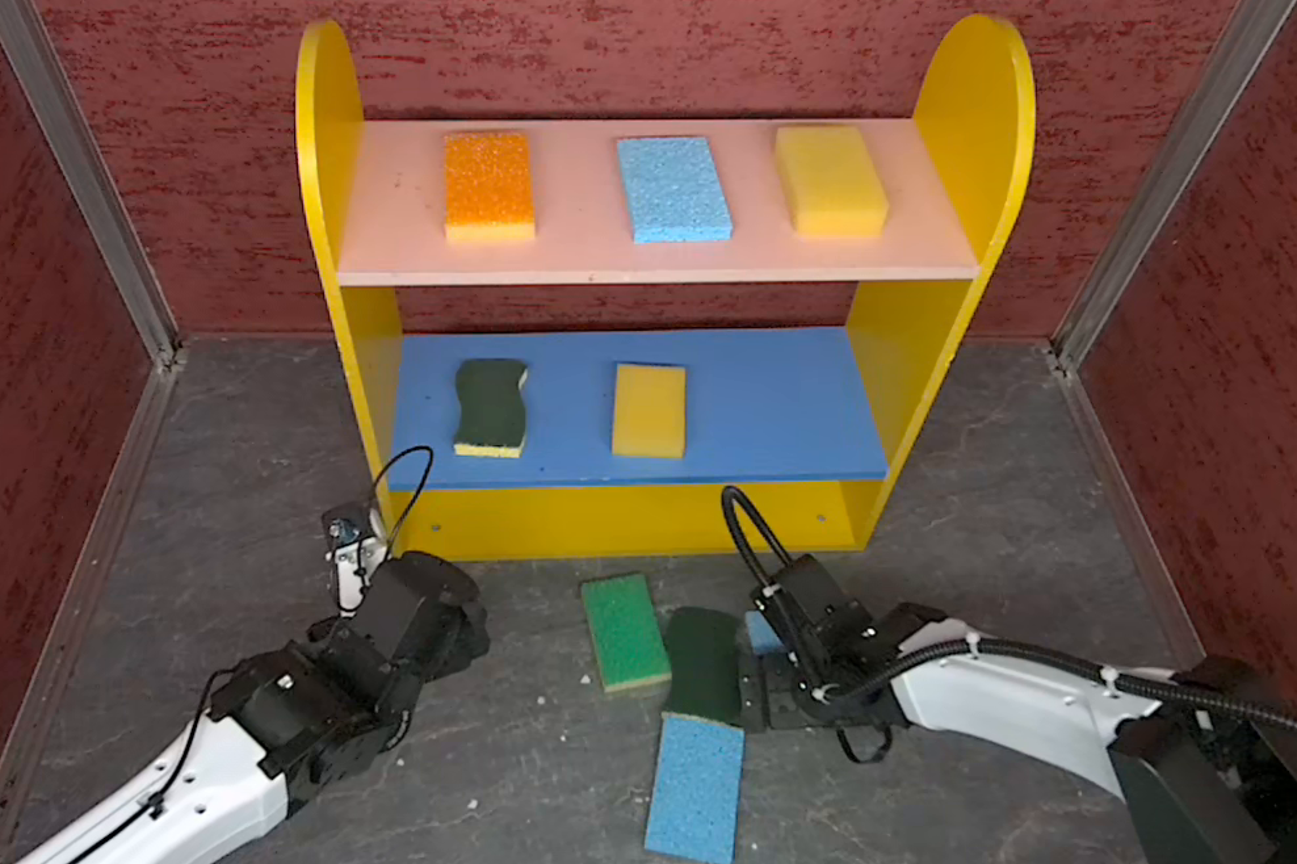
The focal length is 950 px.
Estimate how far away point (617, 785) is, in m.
0.879
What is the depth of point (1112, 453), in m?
1.192
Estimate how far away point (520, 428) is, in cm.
93.6
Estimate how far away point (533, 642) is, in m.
0.975
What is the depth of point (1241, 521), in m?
0.964
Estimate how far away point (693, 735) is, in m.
0.897
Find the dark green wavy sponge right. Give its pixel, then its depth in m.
(702, 644), 0.958 m
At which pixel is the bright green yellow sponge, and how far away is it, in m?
(632, 645), 0.950 m
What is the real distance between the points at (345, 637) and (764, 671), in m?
0.407
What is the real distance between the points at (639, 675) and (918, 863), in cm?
29.3
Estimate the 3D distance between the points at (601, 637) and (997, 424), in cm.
56.4
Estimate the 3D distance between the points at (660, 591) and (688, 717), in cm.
14.7
